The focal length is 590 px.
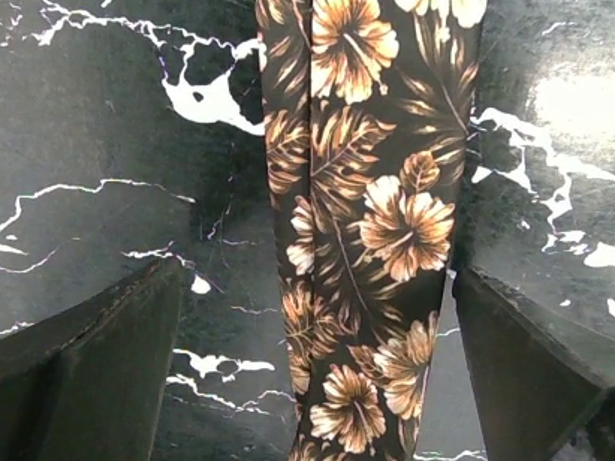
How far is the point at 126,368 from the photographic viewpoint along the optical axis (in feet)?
0.36

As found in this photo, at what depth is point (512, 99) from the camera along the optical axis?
128mm

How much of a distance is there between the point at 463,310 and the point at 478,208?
0.083 feet

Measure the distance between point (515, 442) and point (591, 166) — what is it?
6.6 centimetres

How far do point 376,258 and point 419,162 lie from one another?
24mm

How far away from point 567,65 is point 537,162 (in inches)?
0.93

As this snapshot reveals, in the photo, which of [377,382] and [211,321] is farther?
[211,321]

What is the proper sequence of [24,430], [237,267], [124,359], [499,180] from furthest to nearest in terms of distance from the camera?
1. [237,267]
2. [499,180]
3. [124,359]
4. [24,430]

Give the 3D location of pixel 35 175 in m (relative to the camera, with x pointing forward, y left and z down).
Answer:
(0.157, 0.072, -0.015)

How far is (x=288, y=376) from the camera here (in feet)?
0.60

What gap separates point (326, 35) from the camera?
110 mm

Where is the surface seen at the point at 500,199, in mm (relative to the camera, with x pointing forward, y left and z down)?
(142, -48, -8)

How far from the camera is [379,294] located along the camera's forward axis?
132 millimetres

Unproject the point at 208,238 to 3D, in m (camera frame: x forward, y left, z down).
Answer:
(0.160, 0.027, 0.002)

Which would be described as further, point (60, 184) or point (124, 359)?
point (60, 184)

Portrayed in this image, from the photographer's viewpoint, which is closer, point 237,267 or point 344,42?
point 344,42

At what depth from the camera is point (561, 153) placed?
5.24 inches

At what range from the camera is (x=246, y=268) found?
0.16 m

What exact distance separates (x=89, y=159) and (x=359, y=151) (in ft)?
0.25

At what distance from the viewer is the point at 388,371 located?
0.14 m

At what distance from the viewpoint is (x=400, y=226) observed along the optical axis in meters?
0.12

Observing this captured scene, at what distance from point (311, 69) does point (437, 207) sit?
1.52 inches

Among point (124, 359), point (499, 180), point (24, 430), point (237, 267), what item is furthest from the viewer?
point (237, 267)
